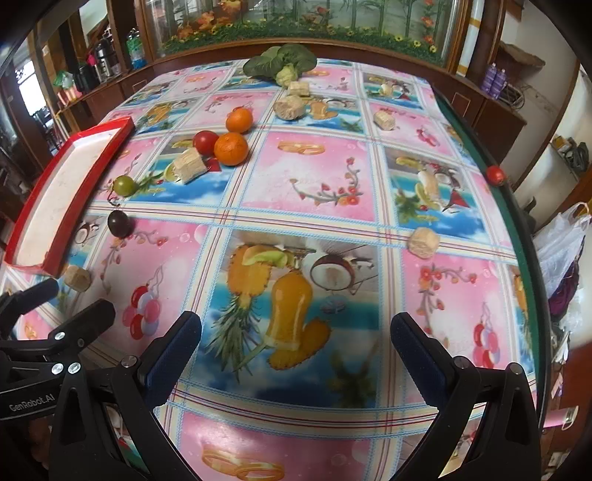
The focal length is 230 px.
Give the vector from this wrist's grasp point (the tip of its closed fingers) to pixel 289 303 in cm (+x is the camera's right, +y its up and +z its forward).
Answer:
(-0.4, -0.3, 2.5)

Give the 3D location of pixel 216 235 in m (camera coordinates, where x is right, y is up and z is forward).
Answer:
(-0.064, 0.010, 0.182)

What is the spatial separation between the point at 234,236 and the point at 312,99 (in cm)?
28.1

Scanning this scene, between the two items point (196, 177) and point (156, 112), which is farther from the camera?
point (156, 112)

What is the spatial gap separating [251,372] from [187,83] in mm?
581

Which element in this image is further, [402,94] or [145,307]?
[402,94]

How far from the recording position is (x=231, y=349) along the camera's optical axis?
0.14 m

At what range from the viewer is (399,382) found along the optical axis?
12.1 centimetres

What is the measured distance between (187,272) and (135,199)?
125mm

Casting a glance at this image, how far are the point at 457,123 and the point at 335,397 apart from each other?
50.7 centimetres

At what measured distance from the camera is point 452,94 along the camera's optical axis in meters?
0.82

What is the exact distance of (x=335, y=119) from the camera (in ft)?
0.91

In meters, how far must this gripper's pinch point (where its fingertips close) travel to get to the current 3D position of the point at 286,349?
0.03

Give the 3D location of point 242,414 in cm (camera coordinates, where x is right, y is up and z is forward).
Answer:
(-3.2, -10.4, 11.1)

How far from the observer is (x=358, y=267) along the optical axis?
0.552 ft

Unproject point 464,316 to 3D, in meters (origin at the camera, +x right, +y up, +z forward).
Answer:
(0.142, -0.058, 0.144)

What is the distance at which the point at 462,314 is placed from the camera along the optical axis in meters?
0.14

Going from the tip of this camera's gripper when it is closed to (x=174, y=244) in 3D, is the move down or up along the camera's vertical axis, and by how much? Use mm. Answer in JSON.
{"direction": "up", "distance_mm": 39}

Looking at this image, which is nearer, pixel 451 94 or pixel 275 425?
pixel 275 425

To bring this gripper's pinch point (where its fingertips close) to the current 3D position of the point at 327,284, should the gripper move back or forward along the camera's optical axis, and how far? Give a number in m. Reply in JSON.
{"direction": "forward", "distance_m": 0.032}

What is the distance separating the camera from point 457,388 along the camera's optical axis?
0.155 feet

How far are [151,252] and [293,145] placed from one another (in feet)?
0.61

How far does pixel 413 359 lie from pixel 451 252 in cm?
14.3

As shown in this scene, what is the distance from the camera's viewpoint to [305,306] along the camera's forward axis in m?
0.15

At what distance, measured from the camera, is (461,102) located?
82.2cm

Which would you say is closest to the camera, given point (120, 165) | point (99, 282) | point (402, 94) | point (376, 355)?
point (376, 355)

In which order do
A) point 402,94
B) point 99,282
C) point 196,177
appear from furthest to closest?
point 402,94, point 196,177, point 99,282
